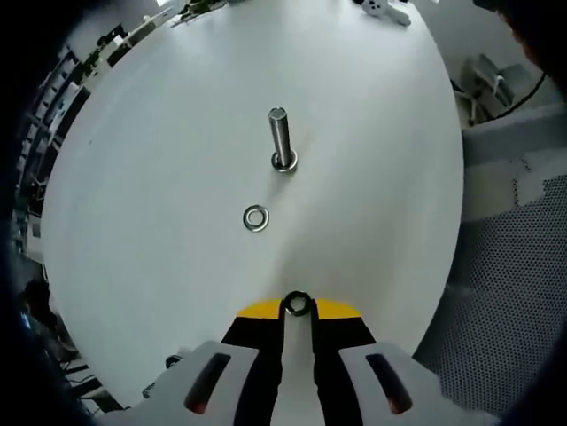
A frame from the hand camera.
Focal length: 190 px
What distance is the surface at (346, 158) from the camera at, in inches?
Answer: Looks like 5.7 inches.
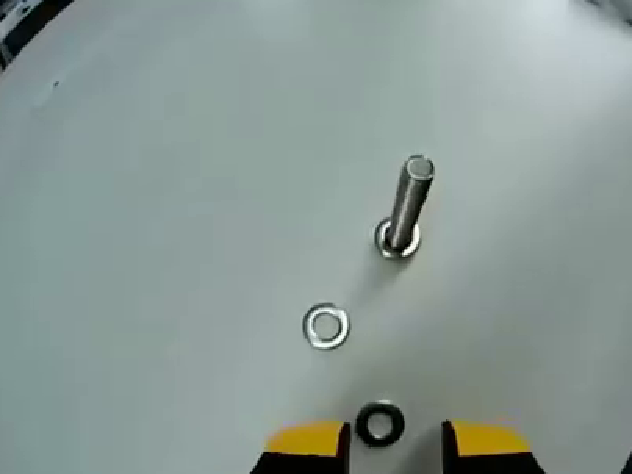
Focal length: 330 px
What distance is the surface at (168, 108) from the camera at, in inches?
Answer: Looks like 8.0 inches.
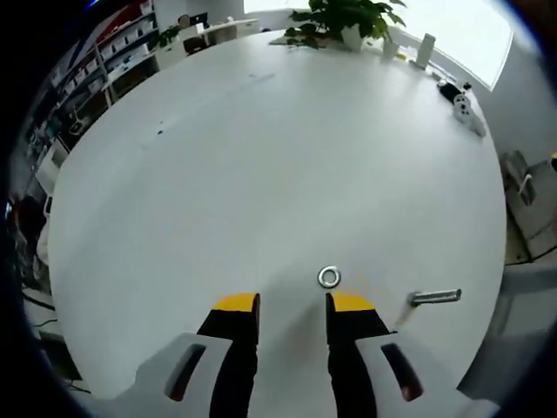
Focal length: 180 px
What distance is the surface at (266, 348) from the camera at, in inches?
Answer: Looks like 4.9 inches.
